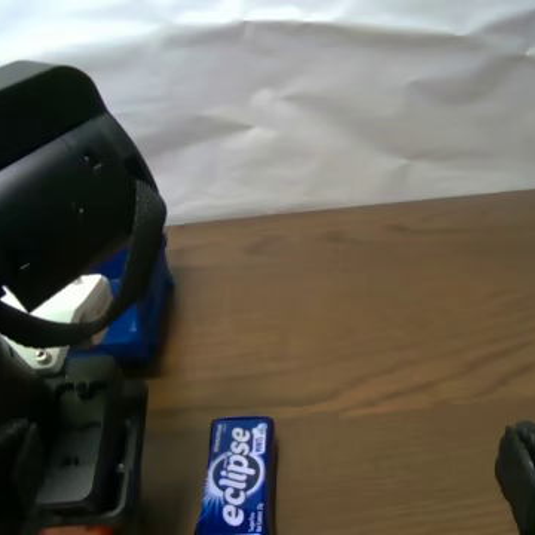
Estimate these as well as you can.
**Right or left: which way to slide the gripper toward the blue mint box at (x=238, y=507)?
A) right B) left**
B

**Going 4 cm along the direction the fingers point: short of the blue mint box at (x=238, y=507) still?
A) No B) Yes**
B

